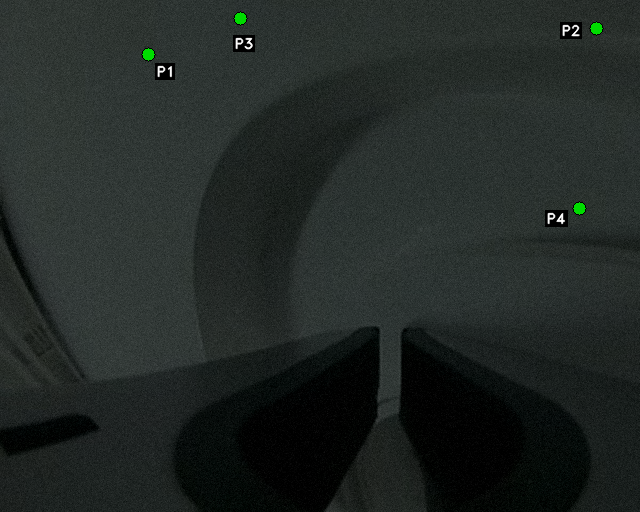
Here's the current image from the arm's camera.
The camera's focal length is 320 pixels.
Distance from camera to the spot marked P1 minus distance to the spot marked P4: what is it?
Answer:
Approx. 10.6 centimeters.
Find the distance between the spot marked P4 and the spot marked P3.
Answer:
Approx. 18.9 centimeters.
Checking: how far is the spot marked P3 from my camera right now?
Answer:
Approx. 14.7 centimeters.
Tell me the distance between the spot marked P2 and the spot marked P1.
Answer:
Approx. 26.6 centimeters.
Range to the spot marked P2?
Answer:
Approx. 5.9 centimeters.
